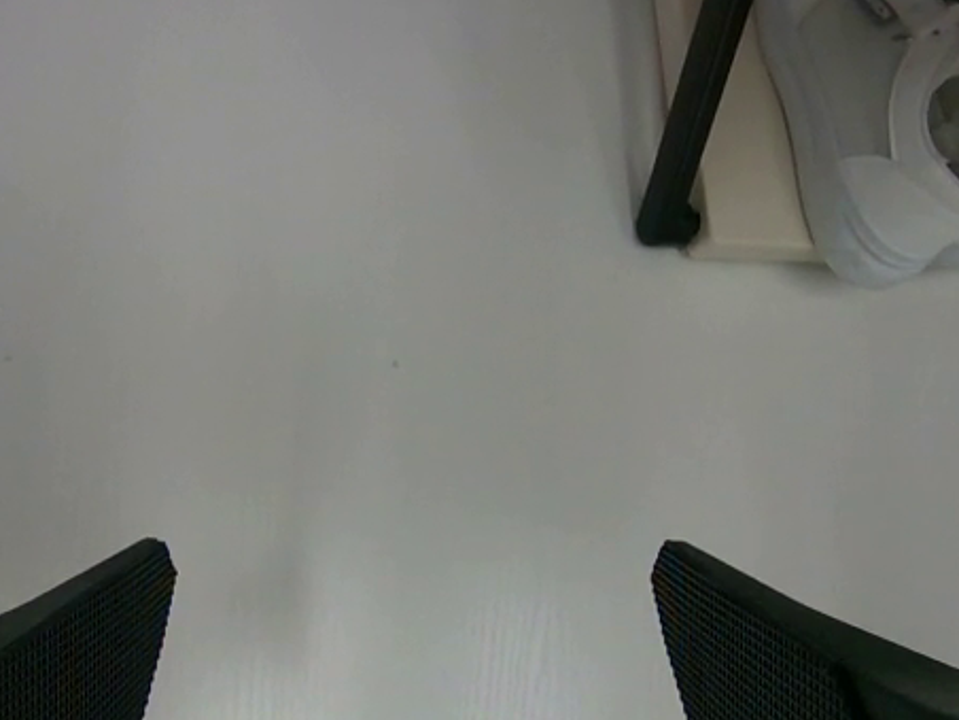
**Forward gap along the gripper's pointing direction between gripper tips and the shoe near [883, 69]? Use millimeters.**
Something like 340 millimeters.

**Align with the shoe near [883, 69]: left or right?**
Right, no doubt.

